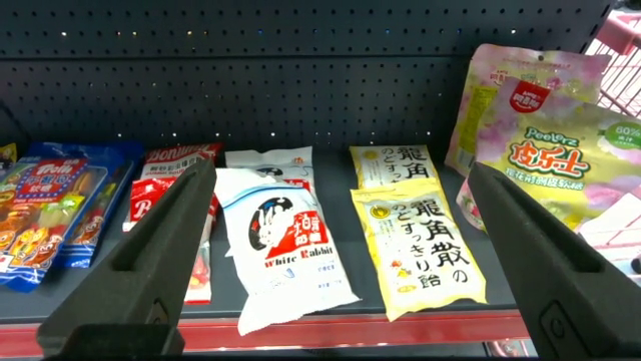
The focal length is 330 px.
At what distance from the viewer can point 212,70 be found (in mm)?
399

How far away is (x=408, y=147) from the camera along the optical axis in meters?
0.46

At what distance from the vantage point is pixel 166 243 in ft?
0.28

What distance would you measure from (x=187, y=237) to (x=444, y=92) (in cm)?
40.4

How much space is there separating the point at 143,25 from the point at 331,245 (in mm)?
315

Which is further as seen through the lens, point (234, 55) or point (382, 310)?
point (234, 55)

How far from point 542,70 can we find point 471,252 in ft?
0.68

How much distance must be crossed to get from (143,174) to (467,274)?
15.91 inches

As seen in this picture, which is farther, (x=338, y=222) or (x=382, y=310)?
(x=338, y=222)

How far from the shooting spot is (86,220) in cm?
38.1

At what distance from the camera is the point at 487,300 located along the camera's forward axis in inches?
12.94

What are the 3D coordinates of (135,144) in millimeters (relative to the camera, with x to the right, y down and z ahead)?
(-259, -60, 463)

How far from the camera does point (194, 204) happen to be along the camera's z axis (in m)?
0.11

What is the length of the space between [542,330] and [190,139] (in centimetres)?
46.5

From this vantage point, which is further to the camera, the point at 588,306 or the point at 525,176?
the point at 525,176

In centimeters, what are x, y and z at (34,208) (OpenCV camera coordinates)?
(-32.2, 2.3, 37.2)

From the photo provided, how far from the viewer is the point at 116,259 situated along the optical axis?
80 millimetres

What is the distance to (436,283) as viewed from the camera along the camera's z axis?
1.054 ft

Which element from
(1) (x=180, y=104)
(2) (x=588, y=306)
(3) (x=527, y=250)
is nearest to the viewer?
(2) (x=588, y=306)

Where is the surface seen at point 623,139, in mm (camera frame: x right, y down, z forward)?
(258, -40, 280)

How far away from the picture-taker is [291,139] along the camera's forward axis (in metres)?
0.47

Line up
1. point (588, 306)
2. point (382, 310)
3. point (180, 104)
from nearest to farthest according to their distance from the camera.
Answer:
point (588, 306) → point (382, 310) → point (180, 104)

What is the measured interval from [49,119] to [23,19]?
13.1cm
